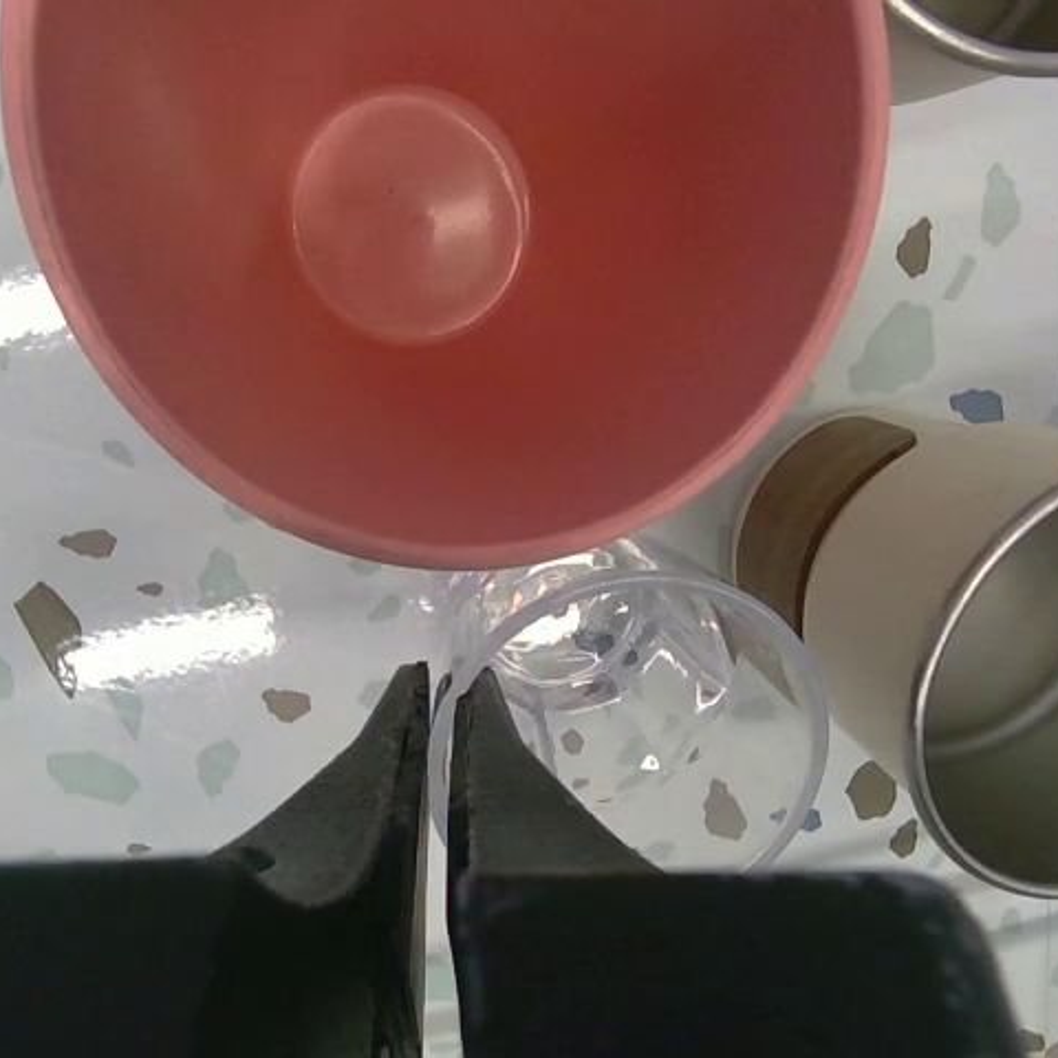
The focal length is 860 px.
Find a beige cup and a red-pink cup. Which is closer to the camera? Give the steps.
Beige cup: pixel (975, 538), depth ≈ 12.4 cm
Red-pink cup: pixel (459, 281), depth ≈ 17.7 cm
Depths: 12.4 < 17.7
Answer: beige cup
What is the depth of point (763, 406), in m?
0.084
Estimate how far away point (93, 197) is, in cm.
7.9
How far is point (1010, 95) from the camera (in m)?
0.185
